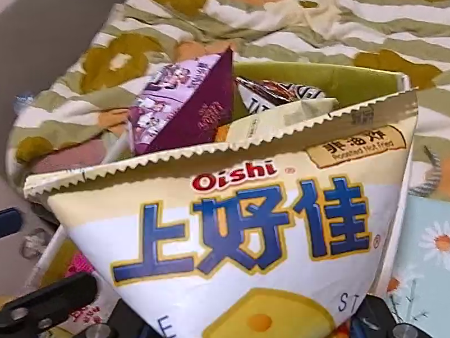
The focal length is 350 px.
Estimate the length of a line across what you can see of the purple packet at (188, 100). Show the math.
True span ≈ 9.4 cm
Endpoints: (129, 112), (232, 93)
Apparent span = √((232 - 129)² + (112 - 93)²) = 105 px
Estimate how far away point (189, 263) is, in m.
0.080
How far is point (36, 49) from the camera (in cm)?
99.1
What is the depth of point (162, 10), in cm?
108.7
